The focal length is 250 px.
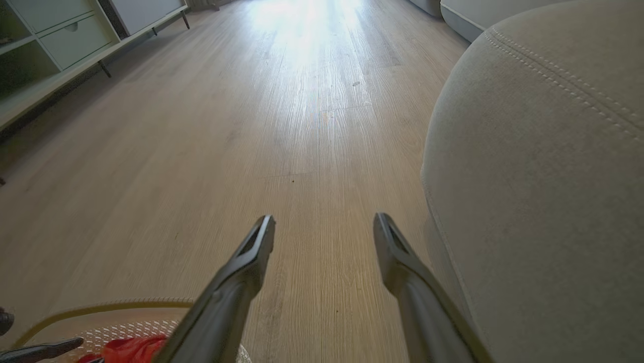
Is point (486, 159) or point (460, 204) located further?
point (460, 204)

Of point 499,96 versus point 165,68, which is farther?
point 165,68

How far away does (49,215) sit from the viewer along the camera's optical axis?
2.227ft

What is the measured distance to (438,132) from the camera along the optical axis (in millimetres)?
313

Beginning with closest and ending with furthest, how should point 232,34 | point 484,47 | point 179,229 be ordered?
point 484,47, point 179,229, point 232,34

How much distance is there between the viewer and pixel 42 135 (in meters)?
1.077

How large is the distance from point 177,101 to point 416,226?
1.102 m

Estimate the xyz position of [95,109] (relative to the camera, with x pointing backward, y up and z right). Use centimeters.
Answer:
(-117.4, 34.8, -110.4)

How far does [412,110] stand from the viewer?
757 mm

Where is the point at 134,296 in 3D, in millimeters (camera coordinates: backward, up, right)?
(-466, -222, -361)

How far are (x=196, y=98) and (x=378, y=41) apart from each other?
911 millimetres

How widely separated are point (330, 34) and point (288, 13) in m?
0.849

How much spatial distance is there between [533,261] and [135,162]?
98.2 centimetres

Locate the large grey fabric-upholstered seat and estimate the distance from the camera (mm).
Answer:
[543,176], 161 mm

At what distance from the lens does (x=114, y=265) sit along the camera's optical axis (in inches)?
20.58

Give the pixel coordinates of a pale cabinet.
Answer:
(60,36)

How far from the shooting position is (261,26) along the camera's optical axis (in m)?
1.812

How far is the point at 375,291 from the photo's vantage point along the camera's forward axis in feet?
1.338

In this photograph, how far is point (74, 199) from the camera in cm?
70.8
